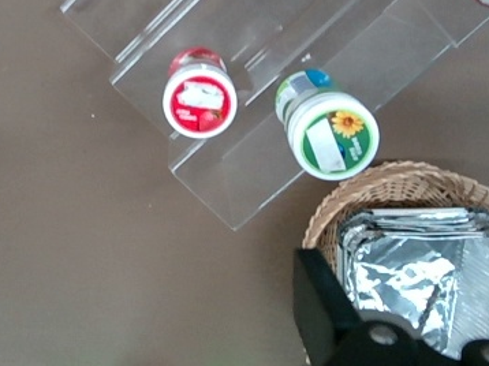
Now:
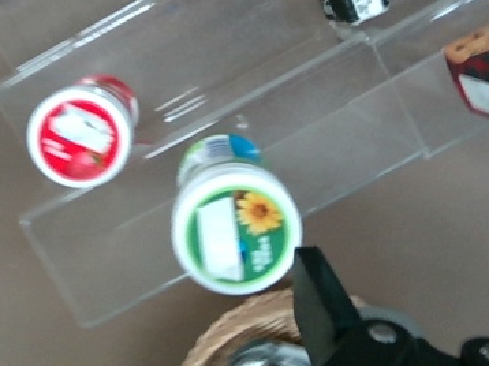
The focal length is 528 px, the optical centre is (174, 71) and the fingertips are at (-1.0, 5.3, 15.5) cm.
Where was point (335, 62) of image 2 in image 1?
out of view
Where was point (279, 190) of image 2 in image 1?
[355, 104]
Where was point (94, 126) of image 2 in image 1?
[209, 92]
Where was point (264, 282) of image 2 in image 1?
[361, 165]
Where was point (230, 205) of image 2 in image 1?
[327, 123]
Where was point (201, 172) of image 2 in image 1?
[299, 106]
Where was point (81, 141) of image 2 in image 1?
[202, 104]
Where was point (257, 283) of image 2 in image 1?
[357, 167]
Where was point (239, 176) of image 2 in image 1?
[327, 103]
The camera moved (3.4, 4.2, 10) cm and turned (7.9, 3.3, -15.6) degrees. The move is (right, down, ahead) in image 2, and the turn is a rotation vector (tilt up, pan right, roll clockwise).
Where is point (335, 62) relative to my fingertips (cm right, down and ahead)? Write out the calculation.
In image 1: out of view, so can't triangulate
Depth ~ 29.9 cm
Right of the camera = (x - centre x) * depth / focal length = (335 - 174) * 29.9 / 528 = 9.1 cm
Down from the camera = (y - centre y) * depth / focal length = (62 - 71) * 29.9 / 528 = -0.5 cm
Offset = (right, down, depth) - fingertips = (9.1, -0.5, 29.9) - (-1.0, 5.3, 15.5) = (10.1, -5.8, 14.4) cm
Between the fingers? no
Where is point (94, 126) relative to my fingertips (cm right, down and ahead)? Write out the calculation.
In image 1: (209, 92)
Lens distortion: small
Without the rotation = (209, 92) rotated by (-7.9, -3.3, 15.6) degrees = (162, 169)
Disparity in x = 162 - 94 = 68 px
Pixels from centre = 162 - 174 = -12 px
Depth = (focal length * move right - pixels from centre * move ahead) / disparity = (528 * 3.4 - (-12) * 10) / 68 = (1795.2 - (-120)) / 68 = 1915.2 / 68 = 28.2 cm
Right of the camera = (x - centre x) * depth / focal length = (94 - 174) * 28.2 / 528 = -4.3 cm
Down from the camera = (y - centre y) * depth / focal length = (126 - 71) * 28.2 / 528 = 2.9 cm
Offset = (right, down, depth) - fingertips = (-4.3, 2.9, 28.2) - (-1.0, 5.3, 15.5) = (-3.3, -2.4, 12.7) cm
Between the fingers? no
